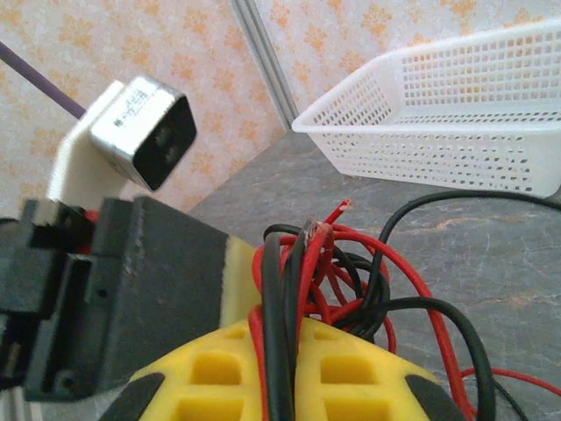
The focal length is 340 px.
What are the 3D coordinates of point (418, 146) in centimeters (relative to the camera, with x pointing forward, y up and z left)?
(36.6, 6.5, -14.4)

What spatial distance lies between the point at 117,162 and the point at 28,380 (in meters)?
0.088

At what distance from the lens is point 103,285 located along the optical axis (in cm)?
10.7

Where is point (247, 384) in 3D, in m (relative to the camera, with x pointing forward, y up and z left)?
(0.061, -0.032, 0.007)

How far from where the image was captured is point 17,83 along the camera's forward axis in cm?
52.3

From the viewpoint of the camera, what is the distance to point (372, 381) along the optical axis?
69 millimetres

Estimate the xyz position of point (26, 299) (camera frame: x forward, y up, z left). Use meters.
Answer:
(0.100, -0.027, 0.075)

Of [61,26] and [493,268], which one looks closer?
[493,268]

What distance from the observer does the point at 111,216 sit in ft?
0.373

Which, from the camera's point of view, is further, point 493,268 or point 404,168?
point 404,168

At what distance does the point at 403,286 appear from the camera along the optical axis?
32.8 cm

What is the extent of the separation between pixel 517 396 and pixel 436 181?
0.242 m

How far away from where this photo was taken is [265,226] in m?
0.509

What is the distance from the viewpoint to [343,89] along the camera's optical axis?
21.48 inches

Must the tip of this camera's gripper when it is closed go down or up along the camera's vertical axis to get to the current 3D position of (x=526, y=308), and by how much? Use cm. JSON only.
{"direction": "down", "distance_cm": 4.4}

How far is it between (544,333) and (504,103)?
0.364 m

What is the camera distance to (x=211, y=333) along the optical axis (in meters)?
0.081

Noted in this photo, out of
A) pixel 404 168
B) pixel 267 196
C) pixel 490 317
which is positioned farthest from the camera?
pixel 267 196

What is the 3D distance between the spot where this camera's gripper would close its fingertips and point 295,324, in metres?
0.023

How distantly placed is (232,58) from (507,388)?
738 millimetres

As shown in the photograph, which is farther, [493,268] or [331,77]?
[331,77]

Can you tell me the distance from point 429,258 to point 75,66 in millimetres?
615

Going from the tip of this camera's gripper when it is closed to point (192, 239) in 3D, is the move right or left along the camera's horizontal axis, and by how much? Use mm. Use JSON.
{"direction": "left", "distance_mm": 30}

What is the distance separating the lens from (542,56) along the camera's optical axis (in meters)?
0.438

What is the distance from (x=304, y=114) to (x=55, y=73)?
412 mm

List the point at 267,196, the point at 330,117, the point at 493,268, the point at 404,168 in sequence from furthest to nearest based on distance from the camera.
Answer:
the point at 267,196, the point at 330,117, the point at 404,168, the point at 493,268

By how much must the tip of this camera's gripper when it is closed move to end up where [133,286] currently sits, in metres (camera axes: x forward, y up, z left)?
(0.009, 0.012, 0.046)
